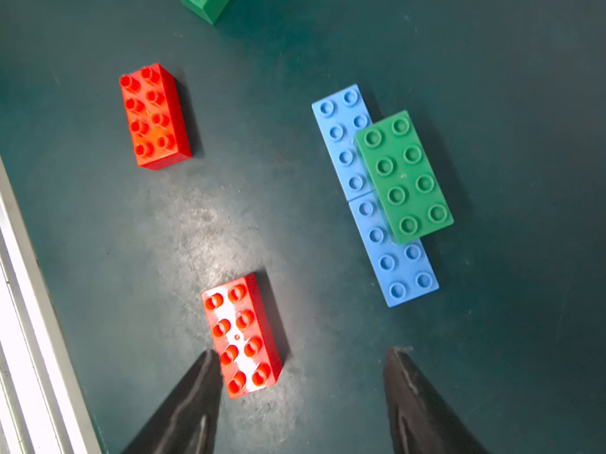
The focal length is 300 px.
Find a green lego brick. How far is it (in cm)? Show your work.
Position in the image: (389, 145)
Edge pixels: (380, 121), (426, 234)
Size in pixels = √((426 − 380)² + (234 − 121)²) = 122 px
Physical size ≈ 6.6 cm
Depth = focal length × physical size ÷ size in pixels = 300 × 6.6 ÷ 122 = 16.2 cm
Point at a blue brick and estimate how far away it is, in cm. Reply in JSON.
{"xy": [401, 262], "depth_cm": 17.9}
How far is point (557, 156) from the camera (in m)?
0.19
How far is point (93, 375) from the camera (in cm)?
22.4
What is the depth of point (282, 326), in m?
0.21
